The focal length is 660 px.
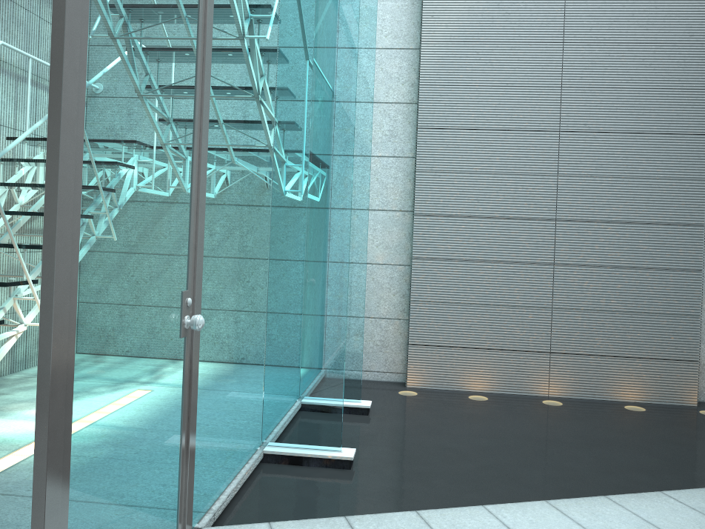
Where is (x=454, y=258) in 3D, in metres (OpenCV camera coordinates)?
(0.73, -0.04, 4.68)

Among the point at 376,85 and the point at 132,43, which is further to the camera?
the point at 376,85

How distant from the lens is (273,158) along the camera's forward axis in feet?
10.0

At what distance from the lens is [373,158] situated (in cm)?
489

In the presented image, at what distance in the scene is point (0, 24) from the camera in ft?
13.3

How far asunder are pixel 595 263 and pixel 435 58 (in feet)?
6.00

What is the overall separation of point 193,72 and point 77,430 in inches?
43.6

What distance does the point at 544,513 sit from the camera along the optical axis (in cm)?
247

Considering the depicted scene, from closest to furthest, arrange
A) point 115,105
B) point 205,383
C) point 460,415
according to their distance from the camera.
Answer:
point 115,105 → point 205,383 → point 460,415

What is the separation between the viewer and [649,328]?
14.9 feet

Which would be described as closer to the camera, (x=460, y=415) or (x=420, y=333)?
(x=460, y=415)

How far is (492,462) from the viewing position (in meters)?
3.19

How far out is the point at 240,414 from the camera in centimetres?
272

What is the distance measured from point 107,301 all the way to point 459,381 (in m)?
3.52

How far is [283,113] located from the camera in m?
3.05

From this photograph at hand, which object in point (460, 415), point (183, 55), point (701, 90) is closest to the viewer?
point (183, 55)

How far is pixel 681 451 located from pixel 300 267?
2248 mm

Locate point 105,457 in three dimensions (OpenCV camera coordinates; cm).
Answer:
(-58, 45, 156)

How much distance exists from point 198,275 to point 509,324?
304 centimetres

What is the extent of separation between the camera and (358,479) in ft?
9.49

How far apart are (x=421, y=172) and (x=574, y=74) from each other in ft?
4.13

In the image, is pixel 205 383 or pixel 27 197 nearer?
pixel 205 383

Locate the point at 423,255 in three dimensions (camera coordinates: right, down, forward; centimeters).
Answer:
(51, -7, 471)
